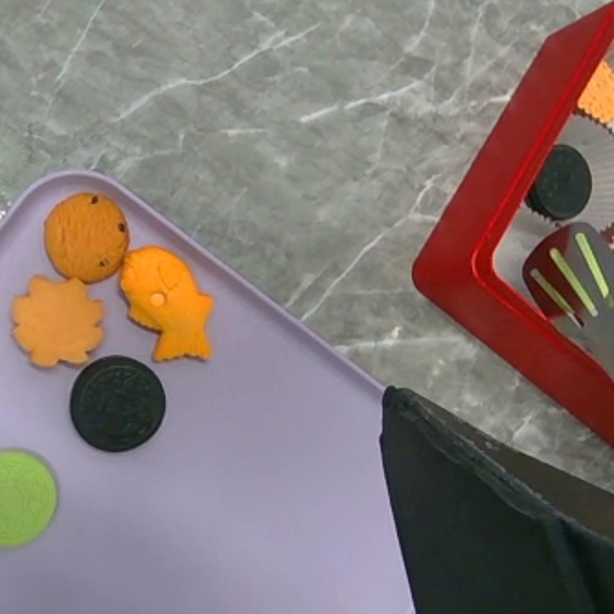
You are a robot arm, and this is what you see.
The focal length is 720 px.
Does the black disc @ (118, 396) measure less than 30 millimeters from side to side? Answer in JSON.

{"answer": false}

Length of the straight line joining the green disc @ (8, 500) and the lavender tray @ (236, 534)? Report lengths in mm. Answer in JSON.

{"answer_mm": 117}

